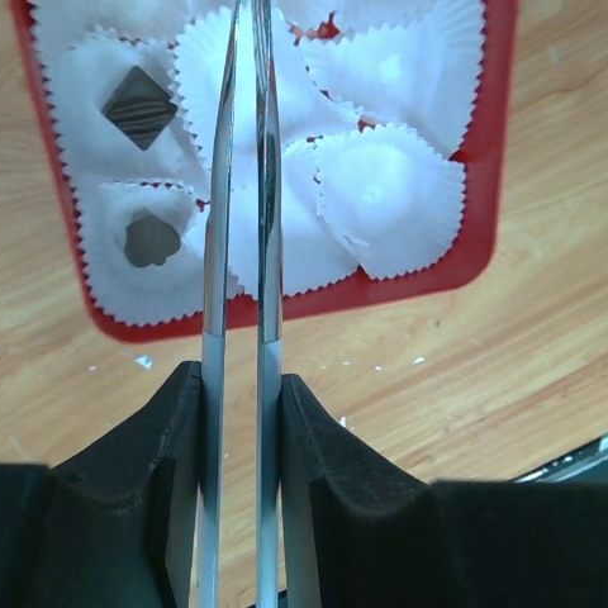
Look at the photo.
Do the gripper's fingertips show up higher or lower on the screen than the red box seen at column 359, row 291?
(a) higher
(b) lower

(b) lower

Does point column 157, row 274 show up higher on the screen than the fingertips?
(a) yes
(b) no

(a) yes

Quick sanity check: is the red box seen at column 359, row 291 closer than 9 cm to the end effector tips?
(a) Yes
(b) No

(b) No

